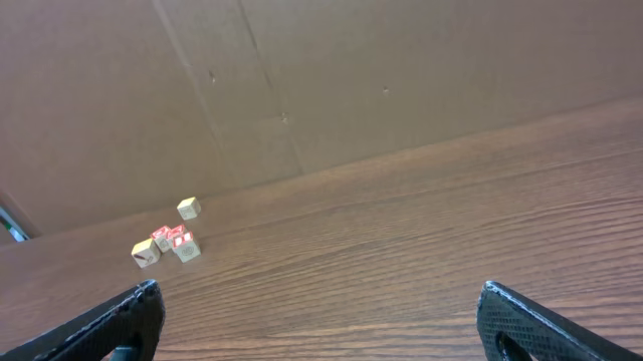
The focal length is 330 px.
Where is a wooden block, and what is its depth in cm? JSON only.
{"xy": [146, 254], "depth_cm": 51.6}
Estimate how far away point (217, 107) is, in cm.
62.0
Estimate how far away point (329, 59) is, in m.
0.553
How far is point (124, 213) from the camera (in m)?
0.791
